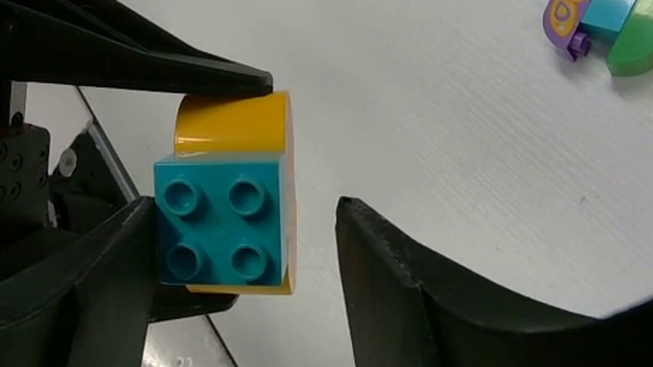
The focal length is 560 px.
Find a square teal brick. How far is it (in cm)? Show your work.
Position in the image: (221, 202)
Opposite edges: (220, 154), (220, 284)
Span in pixels = 284 - 154 = 130 px
Actual span ≈ 3.2 cm
Depth = focal length × actual span / span in pixels = 560 × 3.2 / 130 = 13.8 cm
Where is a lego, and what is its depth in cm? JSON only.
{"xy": [636, 54], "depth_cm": 27.2}
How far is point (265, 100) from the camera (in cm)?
16.2
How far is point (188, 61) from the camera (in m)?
0.157
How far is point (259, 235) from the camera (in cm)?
13.5
